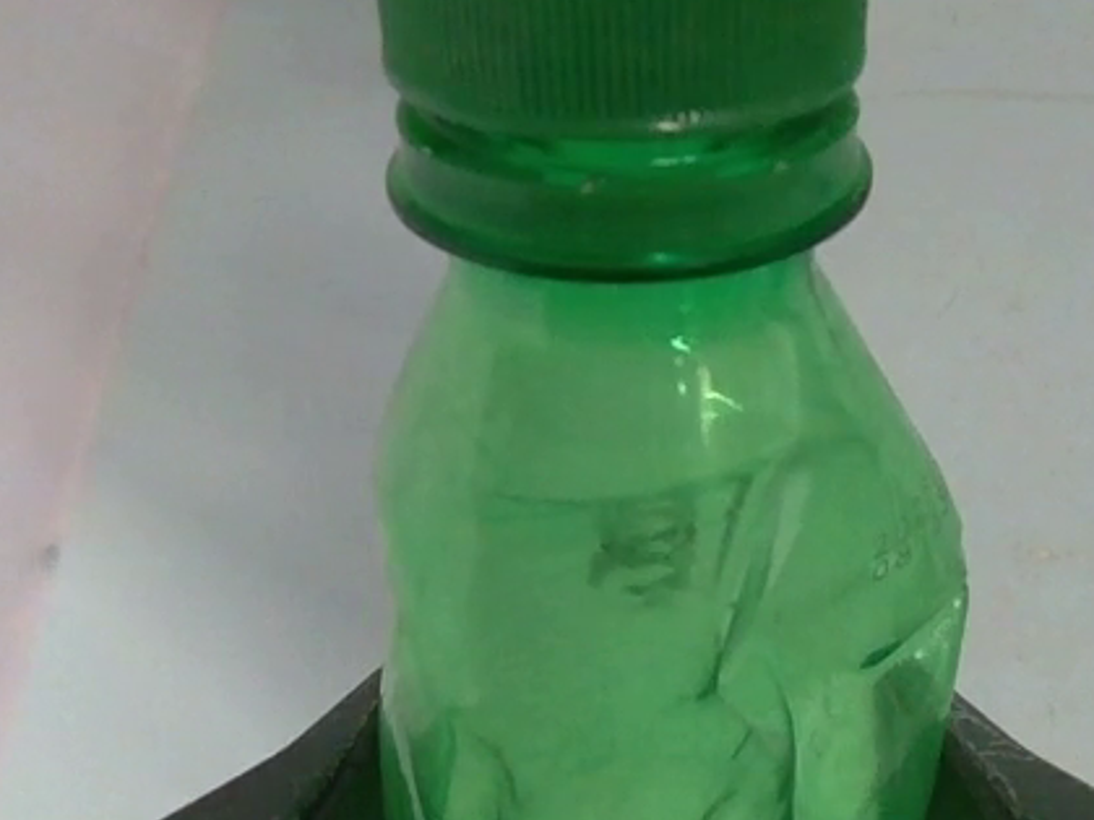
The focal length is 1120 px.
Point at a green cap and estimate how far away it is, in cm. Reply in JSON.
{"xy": [608, 29], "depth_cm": 5.9}
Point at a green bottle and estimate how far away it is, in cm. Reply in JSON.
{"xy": [675, 550], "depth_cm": 7.8}
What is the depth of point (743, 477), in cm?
7.7
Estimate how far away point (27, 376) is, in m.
0.598
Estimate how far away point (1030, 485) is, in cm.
31.5
